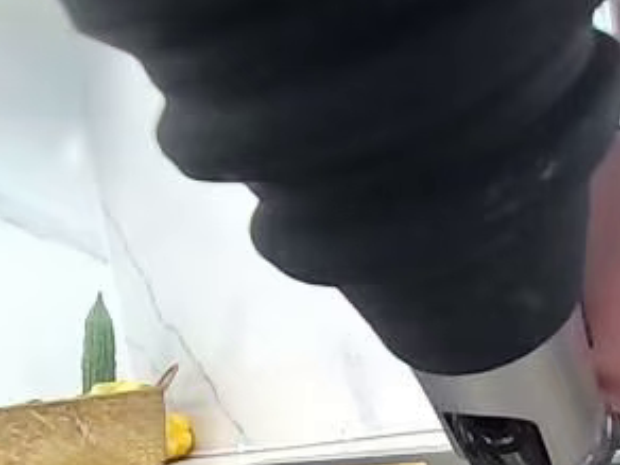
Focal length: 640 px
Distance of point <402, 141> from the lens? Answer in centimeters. roughly 5.8 cm
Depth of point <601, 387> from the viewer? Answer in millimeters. roughly 93 mm
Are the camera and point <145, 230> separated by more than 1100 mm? nope
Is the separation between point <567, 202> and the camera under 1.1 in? nope
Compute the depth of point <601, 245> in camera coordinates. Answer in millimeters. roughly 89 mm
